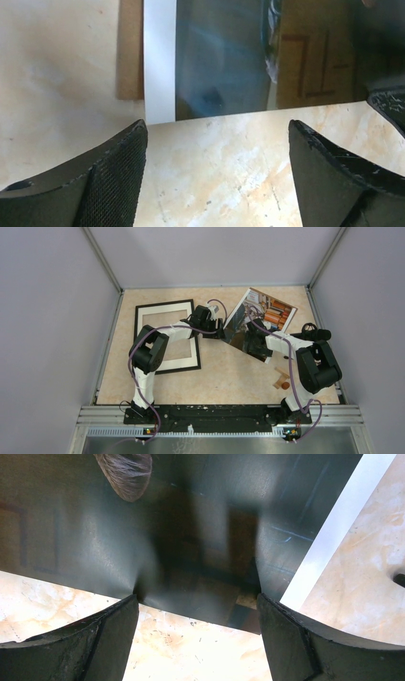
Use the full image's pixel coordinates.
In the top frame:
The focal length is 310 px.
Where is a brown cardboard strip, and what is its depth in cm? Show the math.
Location: (130, 10)
Edge pixels: (119, 8), (143, 8)
Size in pixels = 143 − 119 = 24 px
Real size ≈ 1.0 cm
Depth = focal length × real size / size in pixels = 310 × 1.0 / 24 = 12.9 cm
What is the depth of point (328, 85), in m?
0.216
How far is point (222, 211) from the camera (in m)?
0.192
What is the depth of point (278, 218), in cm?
21.9
